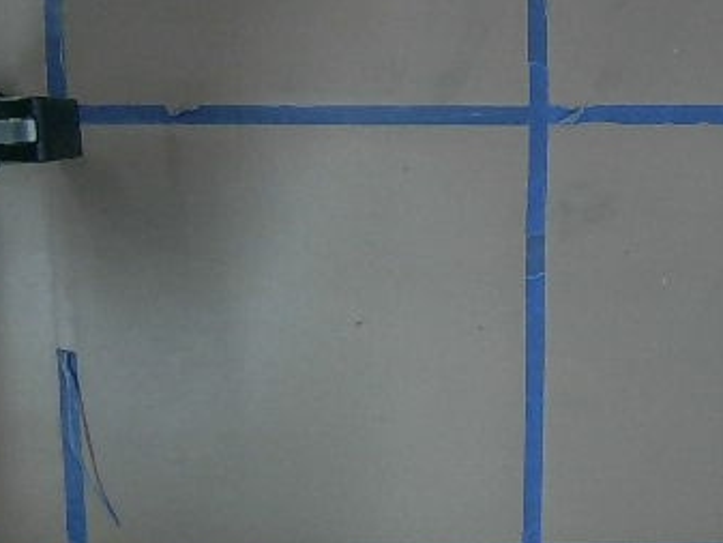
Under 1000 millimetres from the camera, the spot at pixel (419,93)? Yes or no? Yes
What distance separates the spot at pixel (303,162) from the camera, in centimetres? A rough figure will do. 53 centimetres
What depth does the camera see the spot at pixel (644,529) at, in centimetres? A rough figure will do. 54 centimetres
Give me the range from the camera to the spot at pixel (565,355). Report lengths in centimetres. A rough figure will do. 53 centimetres
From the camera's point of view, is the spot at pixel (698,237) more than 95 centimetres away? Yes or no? No
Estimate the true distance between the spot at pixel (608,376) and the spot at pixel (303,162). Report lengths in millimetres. 199 millimetres
